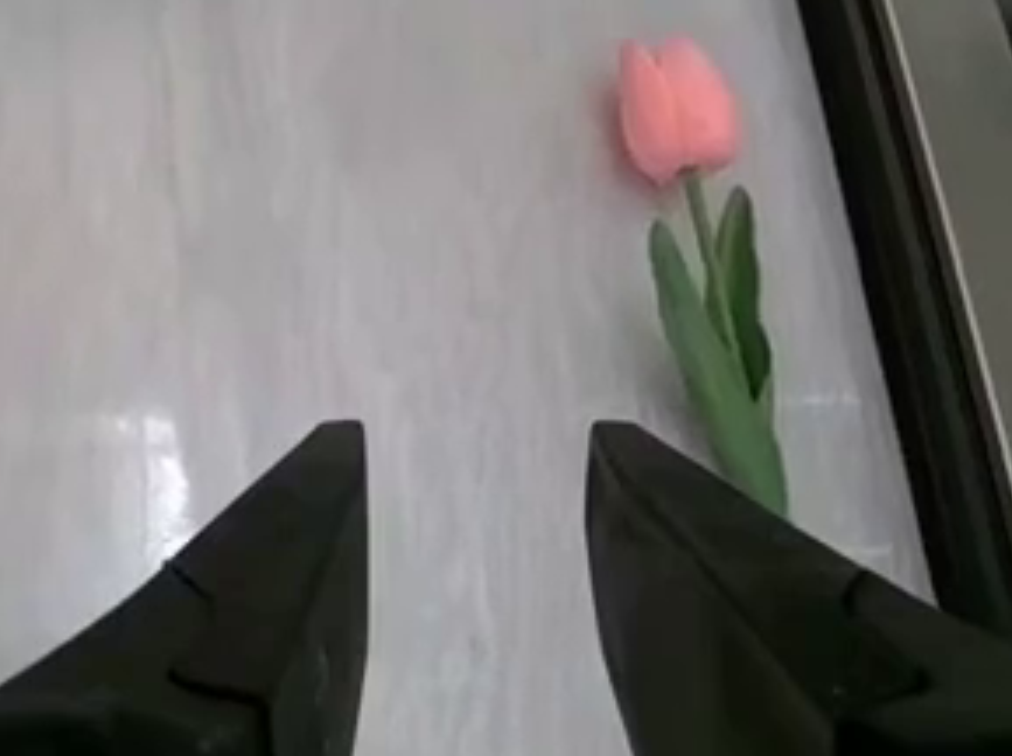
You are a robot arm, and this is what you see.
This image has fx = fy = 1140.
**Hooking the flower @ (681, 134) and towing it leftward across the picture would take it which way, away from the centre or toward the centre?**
toward the centre

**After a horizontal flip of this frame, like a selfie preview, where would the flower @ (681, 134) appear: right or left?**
left

